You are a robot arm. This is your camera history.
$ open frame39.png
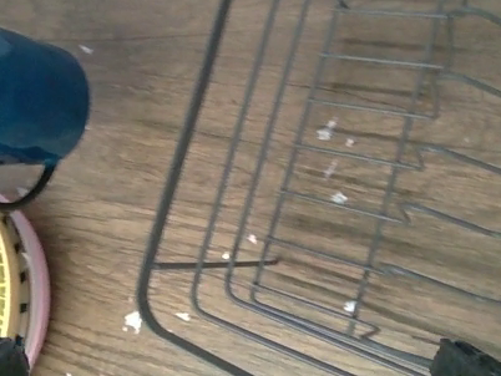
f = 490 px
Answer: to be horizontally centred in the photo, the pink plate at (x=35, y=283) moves right.
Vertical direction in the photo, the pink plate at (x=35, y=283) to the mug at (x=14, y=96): up.
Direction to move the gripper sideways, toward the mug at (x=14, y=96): left.
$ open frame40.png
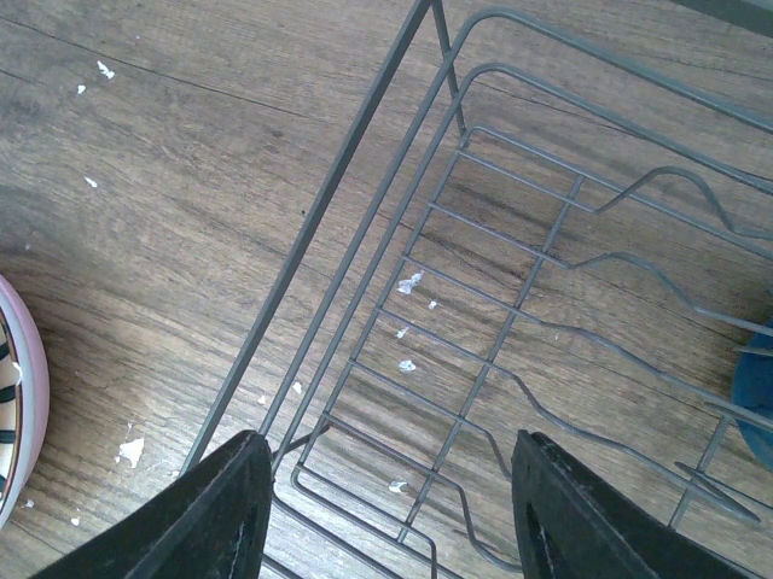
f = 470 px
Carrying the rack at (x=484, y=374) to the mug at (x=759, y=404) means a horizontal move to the right in the frame.
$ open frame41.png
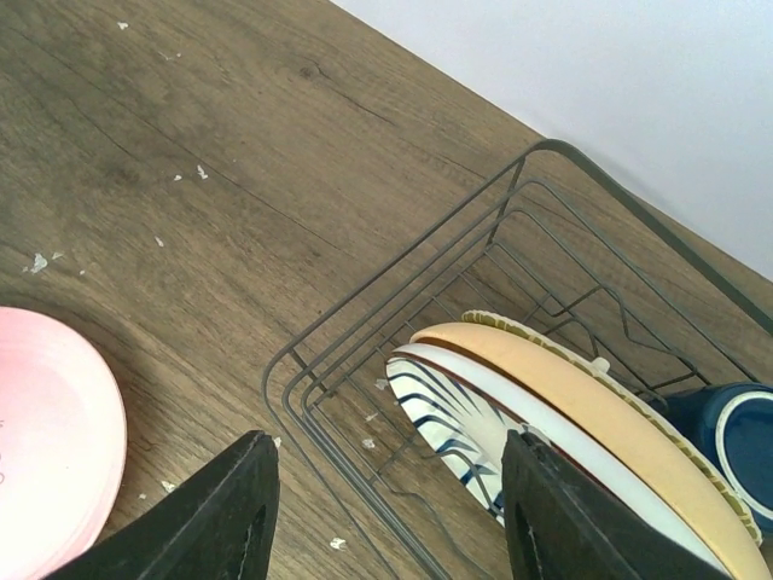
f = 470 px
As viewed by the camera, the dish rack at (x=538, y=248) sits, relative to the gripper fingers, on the right.
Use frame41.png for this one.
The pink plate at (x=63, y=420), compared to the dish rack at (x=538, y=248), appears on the left side in the image.
